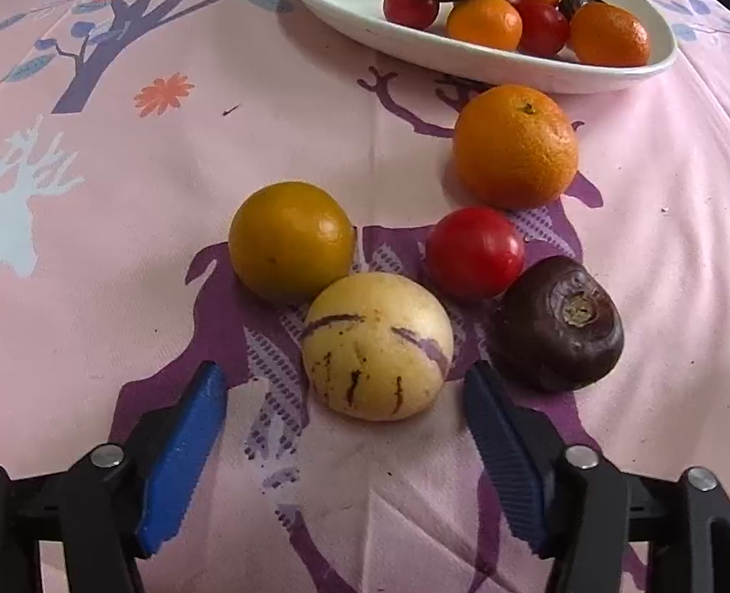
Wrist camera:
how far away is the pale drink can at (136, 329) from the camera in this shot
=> I'd need a view that shows the pale drink can, and this one doesn't.
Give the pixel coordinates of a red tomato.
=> (474, 253)
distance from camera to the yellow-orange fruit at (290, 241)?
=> 116 millimeters
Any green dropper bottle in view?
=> nope
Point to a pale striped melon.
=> (376, 356)
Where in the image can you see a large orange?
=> (515, 155)
